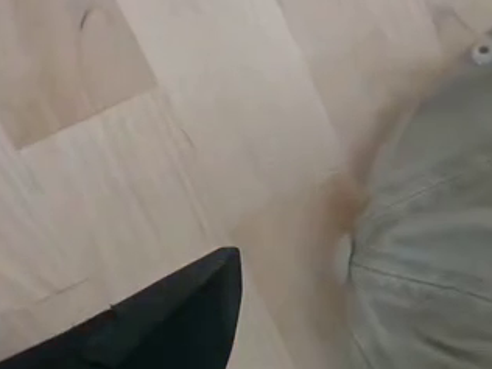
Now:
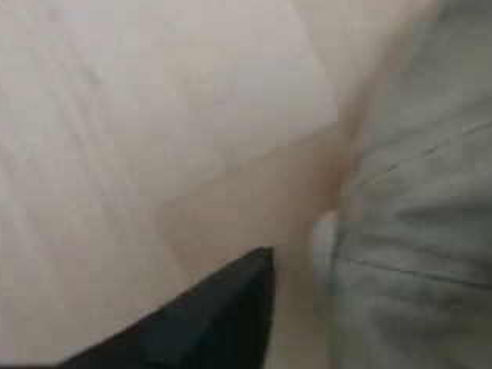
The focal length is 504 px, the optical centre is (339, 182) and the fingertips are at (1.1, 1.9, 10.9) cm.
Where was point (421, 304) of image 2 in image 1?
[404, 297]
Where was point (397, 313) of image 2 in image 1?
[389, 303]
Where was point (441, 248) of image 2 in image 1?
[417, 261]
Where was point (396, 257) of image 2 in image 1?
[388, 266]
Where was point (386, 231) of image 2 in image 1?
[383, 248]
